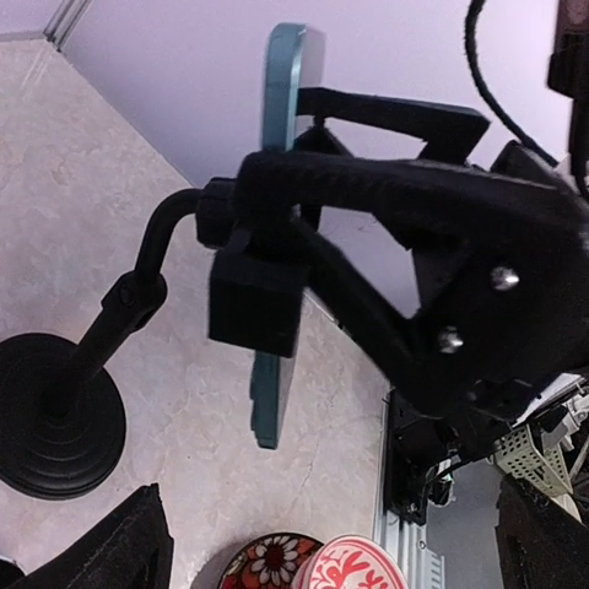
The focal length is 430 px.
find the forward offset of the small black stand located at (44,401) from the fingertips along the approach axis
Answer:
11.2 cm.
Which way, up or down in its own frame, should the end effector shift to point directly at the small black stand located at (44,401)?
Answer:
Down.
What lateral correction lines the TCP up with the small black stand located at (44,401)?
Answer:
Left by 17.8 cm.
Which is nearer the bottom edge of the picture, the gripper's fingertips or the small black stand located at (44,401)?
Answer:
The gripper's fingertips.
